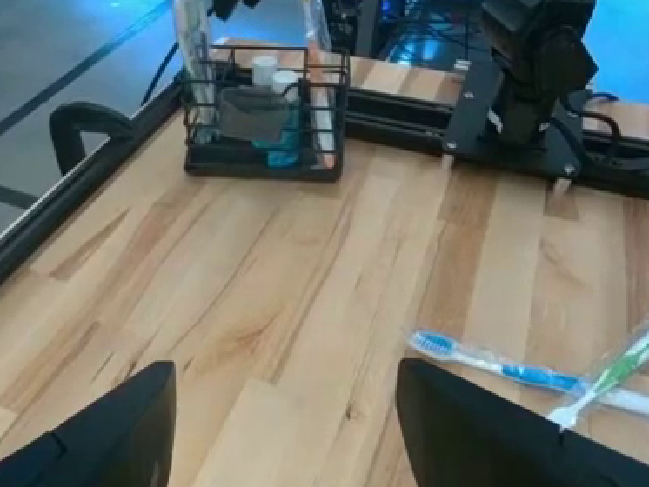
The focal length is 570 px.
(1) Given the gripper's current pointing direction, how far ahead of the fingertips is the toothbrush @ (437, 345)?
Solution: Approx. 0.261 m.
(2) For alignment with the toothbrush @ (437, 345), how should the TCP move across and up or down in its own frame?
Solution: 0.127 m to the right, 0.124 m down.
